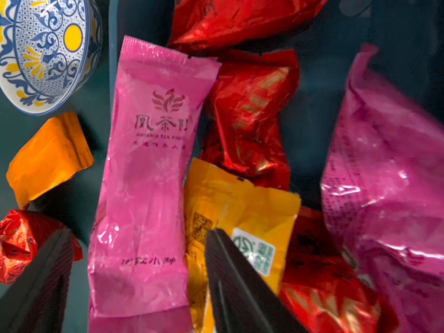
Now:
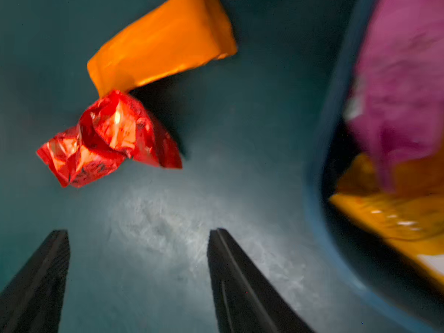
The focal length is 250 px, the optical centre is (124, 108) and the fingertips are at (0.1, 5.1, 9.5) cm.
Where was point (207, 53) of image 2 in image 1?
[69, 171]
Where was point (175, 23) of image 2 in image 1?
[46, 147]
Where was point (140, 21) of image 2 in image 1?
[28, 143]
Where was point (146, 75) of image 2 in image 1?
[36, 191]
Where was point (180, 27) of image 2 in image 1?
[50, 150]
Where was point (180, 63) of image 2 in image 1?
[54, 181]
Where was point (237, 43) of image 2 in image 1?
[93, 155]
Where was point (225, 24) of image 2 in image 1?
[82, 141]
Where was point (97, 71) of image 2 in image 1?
[11, 183]
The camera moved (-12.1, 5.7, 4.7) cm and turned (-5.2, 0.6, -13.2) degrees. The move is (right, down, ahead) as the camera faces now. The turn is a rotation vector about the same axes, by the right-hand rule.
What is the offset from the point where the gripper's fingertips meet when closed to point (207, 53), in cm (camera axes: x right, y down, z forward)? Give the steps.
Match in image 1: (69, 171)
Lens distortion: small
Without the rotation = (69, 171) rotated by (5.2, -0.6, 13.2) degrees = (57, 133)
Disparity in x = 57 − 207 = -150 px
Pixels from centre = 57 − 124 = -67 px
Depth = (focal length × move right − pixels from centre × move ahead) / disparity = (250 × (-12.1) − (-67) × 4.7) / (-150) = (-3025 − (-314.9)) / (-150) = -2710.1 / (-150) = 18.1 cm
Right of the camera ≈ 5.9 cm
Down from the camera ≈ -3.7 cm
Offset = (right, down, depth) − fingertips = (5.9, -3.7, 18.1) − (0.1, 5.1, 9.5) = (5.8, -8.8, 8.6) cm
Would the fingertips close on that exact spot? no
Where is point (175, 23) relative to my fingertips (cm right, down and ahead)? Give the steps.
Match in image 1: (46, 147)
Lens distortion: small
Without the rotation = (46, 147) rotated by (5.2, -0.6, 13.2) degrees = (39, 105)
Disparity in x = 39 − 175 = -136 px
Pixels from centre = 39 − 124 = -85 px
Depth = (focal length × move right − pixels from centre × move ahead) / disparity = (250 × (-12.1) − (-85) × 4.7) / (-136) = (-3025 − (-399.5)) / (-136) = -2625.5 / (-136) = 19.3 cm
Right of the camera ≈ 3.9 cm
Down from the camera ≈ -6.1 cm
Offset = (right, down, depth) − fingertips = (3.9, -6.1, 19.3) − (0.1, 5.1, 9.5) = (3.8, -11.2, 9.8) cm
Would the fingertips close on that exact spot? no
